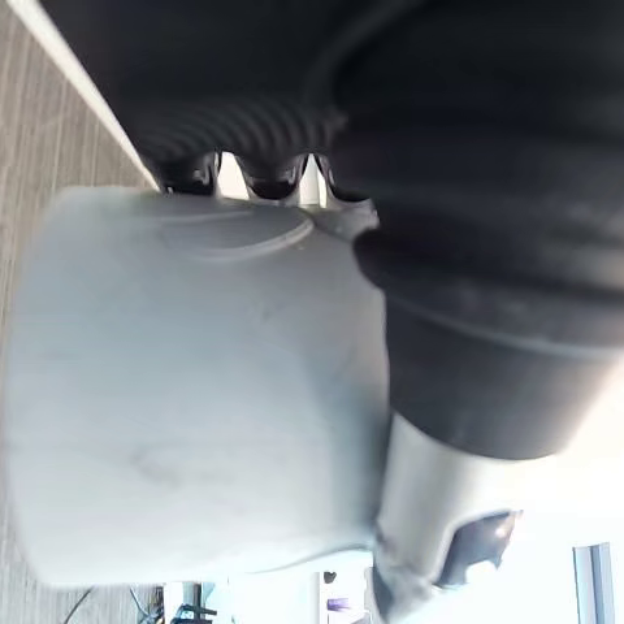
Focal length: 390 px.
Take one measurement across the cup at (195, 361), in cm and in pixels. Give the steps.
Real span ≈ 8.6 cm
Edges: (195, 198), (195, 580)
Apparent span = 580 - 198 = 382 px
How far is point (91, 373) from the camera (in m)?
0.08
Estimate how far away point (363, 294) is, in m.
0.08
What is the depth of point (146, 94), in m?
0.06
